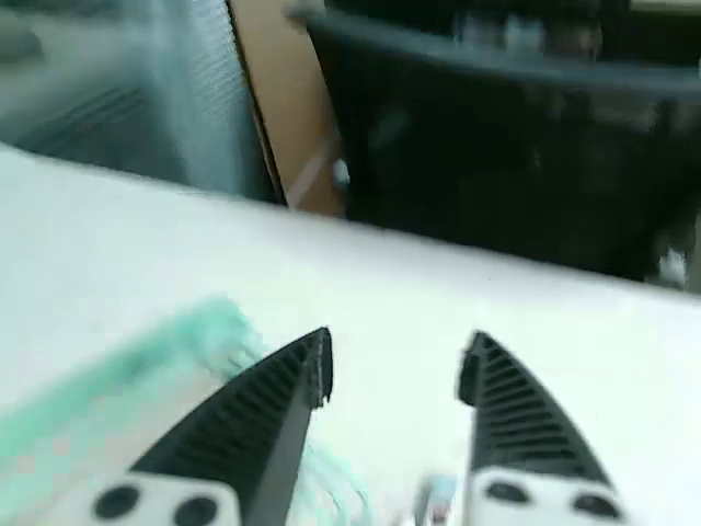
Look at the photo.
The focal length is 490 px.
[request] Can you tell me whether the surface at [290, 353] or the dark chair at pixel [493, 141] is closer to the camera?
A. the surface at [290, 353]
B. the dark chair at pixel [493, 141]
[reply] A
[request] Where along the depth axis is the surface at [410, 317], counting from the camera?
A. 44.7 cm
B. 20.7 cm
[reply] A
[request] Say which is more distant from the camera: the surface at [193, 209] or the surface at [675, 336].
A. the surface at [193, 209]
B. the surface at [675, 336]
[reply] A
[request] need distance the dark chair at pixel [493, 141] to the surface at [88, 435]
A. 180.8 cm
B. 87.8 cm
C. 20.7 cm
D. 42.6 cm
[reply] D
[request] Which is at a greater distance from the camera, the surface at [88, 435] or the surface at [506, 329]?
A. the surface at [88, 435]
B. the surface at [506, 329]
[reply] B
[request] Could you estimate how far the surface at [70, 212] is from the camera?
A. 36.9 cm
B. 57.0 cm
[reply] B
